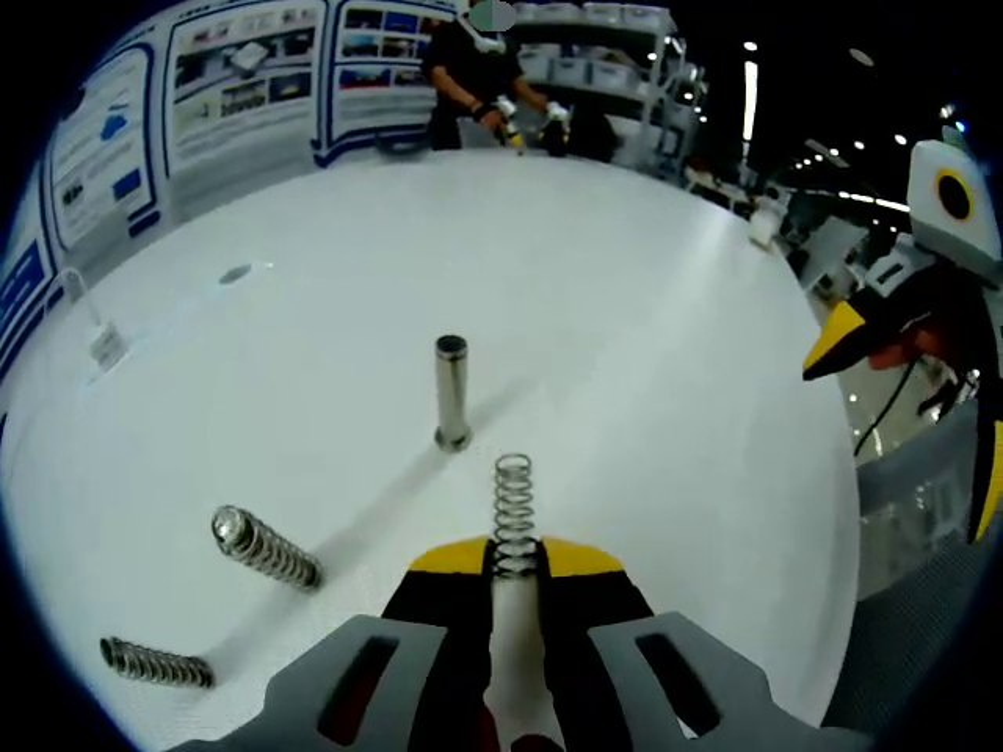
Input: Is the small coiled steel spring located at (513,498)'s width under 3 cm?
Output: Yes.
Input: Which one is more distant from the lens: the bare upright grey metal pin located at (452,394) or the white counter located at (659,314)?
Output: white counter
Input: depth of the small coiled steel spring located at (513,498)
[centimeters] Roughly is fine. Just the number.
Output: 14
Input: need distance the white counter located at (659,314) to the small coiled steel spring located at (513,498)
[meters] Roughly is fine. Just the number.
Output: 0.21
